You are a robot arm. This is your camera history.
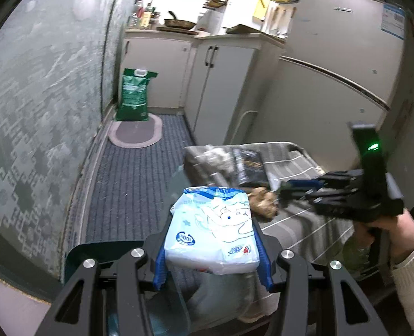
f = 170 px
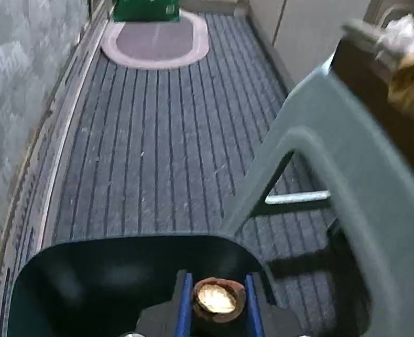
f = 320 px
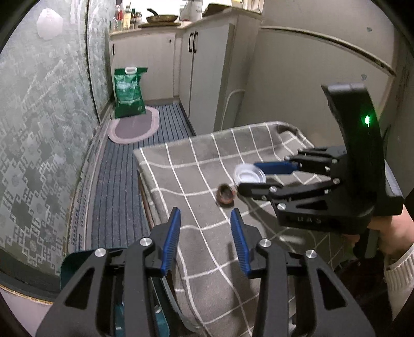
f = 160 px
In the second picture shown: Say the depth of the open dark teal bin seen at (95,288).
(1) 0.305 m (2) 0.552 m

1

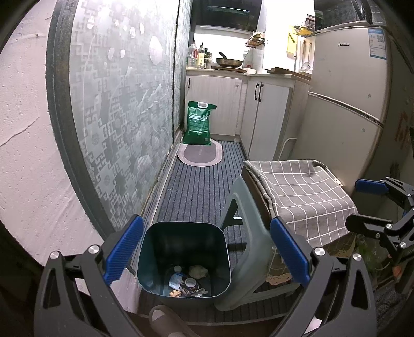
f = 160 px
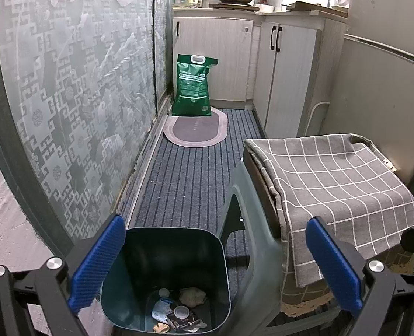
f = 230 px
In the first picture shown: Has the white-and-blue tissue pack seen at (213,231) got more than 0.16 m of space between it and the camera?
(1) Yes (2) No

2

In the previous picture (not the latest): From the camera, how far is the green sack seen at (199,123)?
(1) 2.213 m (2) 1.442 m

2

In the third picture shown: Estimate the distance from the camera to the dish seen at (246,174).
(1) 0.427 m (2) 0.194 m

2

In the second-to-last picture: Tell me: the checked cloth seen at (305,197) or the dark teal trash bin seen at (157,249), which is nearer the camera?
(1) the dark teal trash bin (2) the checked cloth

2

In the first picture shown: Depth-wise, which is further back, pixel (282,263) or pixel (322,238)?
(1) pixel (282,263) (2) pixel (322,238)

2

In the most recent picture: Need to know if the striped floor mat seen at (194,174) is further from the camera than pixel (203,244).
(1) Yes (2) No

1

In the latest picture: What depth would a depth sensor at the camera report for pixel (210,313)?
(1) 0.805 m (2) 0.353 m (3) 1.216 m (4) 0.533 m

4

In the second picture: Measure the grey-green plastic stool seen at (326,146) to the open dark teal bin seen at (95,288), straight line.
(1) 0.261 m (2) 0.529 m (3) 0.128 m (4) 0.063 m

1

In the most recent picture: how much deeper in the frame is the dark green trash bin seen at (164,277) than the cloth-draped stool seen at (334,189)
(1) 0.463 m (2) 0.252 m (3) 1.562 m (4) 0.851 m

2

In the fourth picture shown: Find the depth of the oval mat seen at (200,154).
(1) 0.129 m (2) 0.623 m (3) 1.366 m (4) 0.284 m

3

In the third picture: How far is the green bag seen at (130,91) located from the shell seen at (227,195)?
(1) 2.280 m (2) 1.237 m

2

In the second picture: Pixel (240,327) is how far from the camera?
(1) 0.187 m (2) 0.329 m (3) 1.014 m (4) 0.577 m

2

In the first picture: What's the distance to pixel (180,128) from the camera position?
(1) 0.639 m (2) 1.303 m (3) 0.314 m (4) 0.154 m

2

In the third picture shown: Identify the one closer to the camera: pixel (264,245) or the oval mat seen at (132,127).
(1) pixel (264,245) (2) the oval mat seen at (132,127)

1

